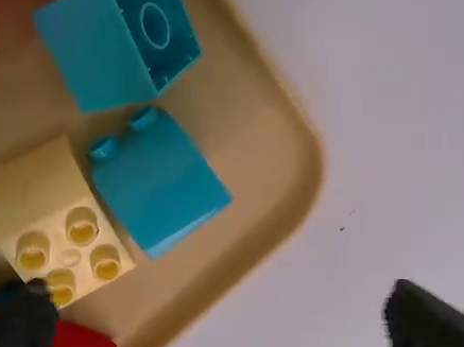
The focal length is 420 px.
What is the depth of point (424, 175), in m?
0.202
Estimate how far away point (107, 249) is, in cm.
13.6
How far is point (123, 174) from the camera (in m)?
0.129
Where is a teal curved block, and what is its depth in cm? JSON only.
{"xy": [120, 38], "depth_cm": 10.6}
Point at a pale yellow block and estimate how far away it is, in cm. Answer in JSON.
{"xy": [45, 221], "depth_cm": 12.6}
